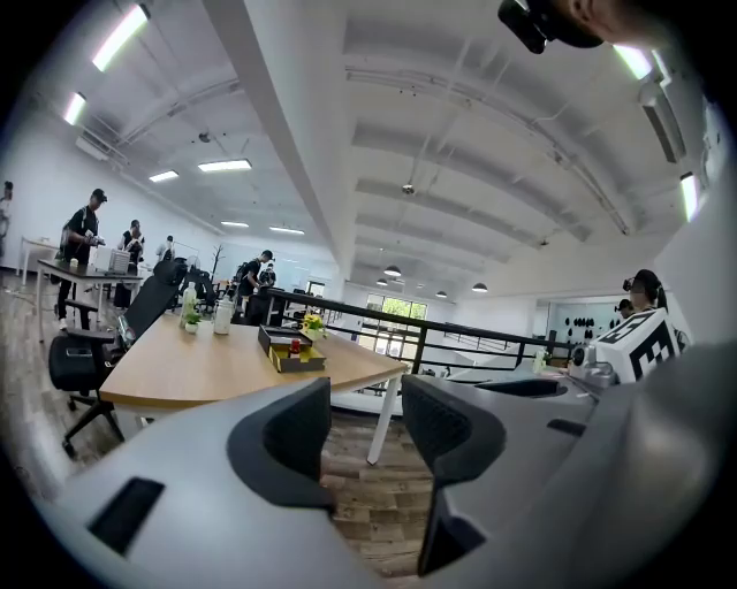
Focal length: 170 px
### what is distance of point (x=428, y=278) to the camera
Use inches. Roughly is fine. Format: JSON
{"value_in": 247}

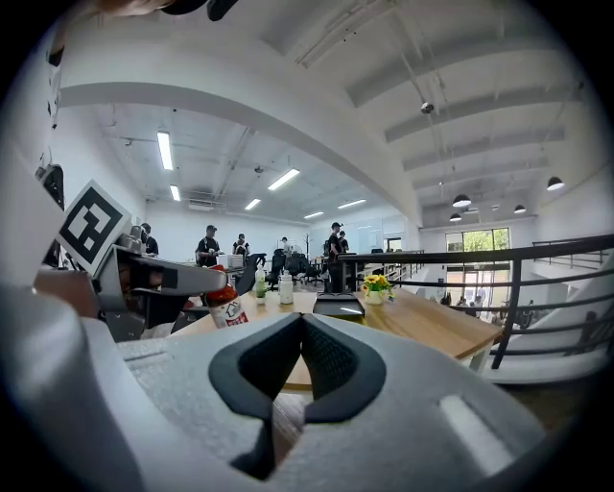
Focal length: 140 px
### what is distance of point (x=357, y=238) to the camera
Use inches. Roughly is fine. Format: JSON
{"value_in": 218}

